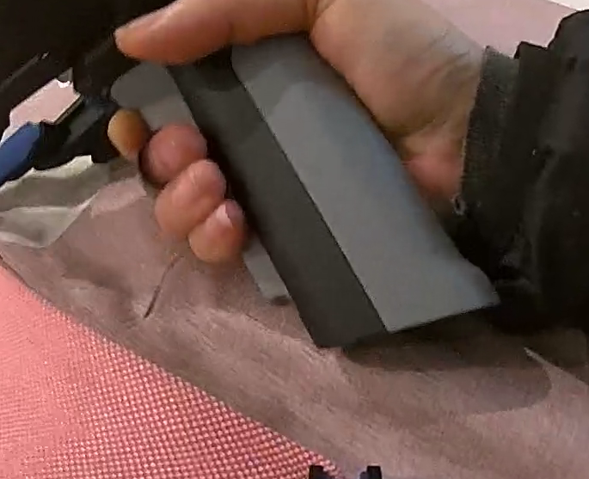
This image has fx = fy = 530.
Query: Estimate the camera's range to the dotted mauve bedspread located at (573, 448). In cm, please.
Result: 10.5 cm from the camera.
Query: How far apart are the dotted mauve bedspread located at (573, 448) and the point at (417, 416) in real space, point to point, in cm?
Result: About 3.9 cm, straight-line.
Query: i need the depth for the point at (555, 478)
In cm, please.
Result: The camera is 10.1 cm from the point at (555, 478).
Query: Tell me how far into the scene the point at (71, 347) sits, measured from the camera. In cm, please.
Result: Looks like 13.5 cm.
